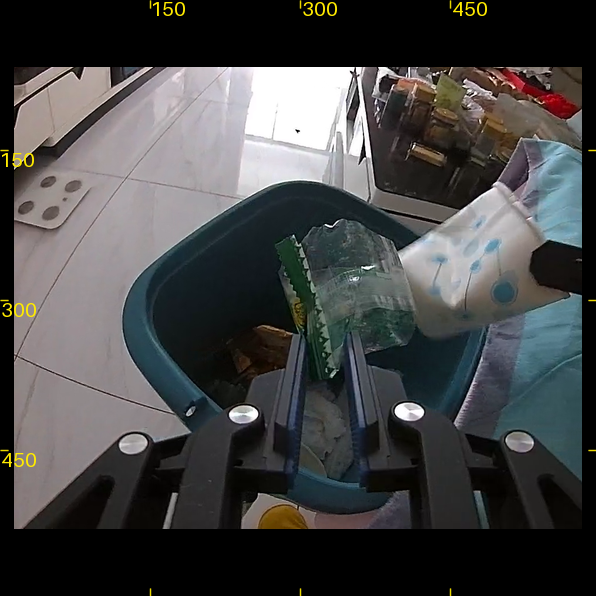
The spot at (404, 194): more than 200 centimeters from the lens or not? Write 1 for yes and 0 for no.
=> 0
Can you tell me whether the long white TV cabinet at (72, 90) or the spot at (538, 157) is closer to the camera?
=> Depth-wise, of the long white TV cabinet at (72, 90) and the spot at (538, 157), the nearer is the spot at (538, 157).
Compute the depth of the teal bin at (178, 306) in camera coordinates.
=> The distance between the lens and the teal bin at (178, 306) is 25.5 centimeters.
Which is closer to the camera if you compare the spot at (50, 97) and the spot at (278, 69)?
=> Looking at the spot at (50, 97) and the spot at (278, 69), the camera sits closer to the spot at (50, 97).
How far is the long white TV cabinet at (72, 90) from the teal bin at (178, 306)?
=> Measured point to point, the long white TV cabinet at (72, 90) and the teal bin at (178, 306) are 151.1 centimeters apart.
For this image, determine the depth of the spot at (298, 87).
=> The distance from the camera to the spot at (298, 87) comes out to 205.7 centimeters.
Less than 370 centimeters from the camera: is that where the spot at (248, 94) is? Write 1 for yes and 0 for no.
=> 1
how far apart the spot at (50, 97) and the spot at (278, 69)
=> A straight line from the spot at (50, 97) to the spot at (278, 69) would be 174.4 centimeters long.
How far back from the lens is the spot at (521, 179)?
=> The range from the camera to the spot at (521, 179) is 41.5 centimeters.
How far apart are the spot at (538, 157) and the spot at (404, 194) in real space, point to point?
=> The direct distance between the spot at (538, 157) and the spot at (404, 194) works out to 45.5 centimeters.
